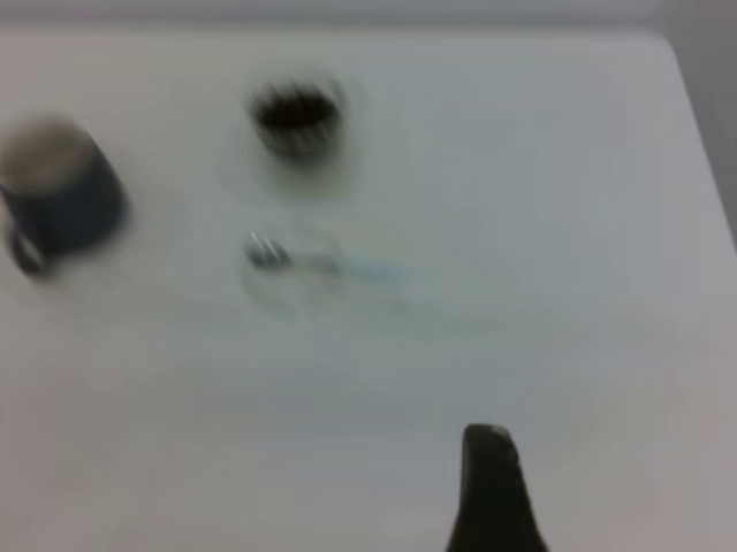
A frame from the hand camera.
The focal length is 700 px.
Question: What's the camera depth reading for the spot at pixel (488, 40) (millimeters)? Format: JSON
Answer: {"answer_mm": 746}

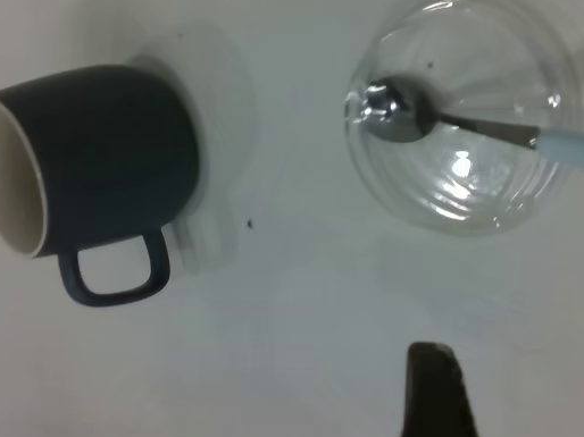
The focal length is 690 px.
Question: What's the camera depth reading for the lid at (460, 203) (millimeters)? Format: JSON
Answer: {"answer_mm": 263}

